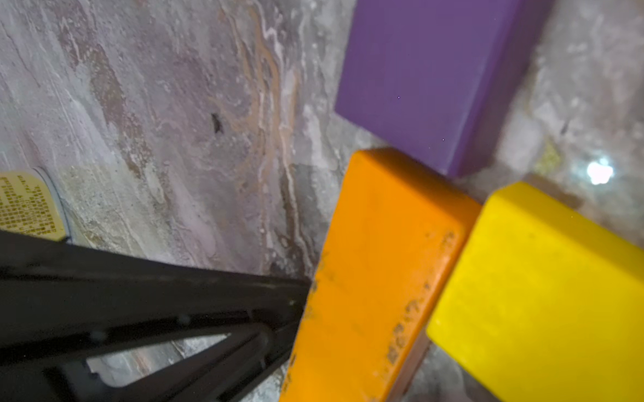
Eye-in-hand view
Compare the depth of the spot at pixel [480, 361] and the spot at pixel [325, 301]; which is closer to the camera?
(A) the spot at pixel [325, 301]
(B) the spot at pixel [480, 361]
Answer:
B
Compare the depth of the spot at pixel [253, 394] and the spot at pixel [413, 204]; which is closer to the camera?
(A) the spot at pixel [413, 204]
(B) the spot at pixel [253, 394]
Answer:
A
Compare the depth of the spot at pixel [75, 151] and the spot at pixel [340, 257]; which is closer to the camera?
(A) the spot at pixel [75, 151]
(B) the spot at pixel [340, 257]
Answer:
B
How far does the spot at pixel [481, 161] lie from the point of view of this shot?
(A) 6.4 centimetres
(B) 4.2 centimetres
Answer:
A
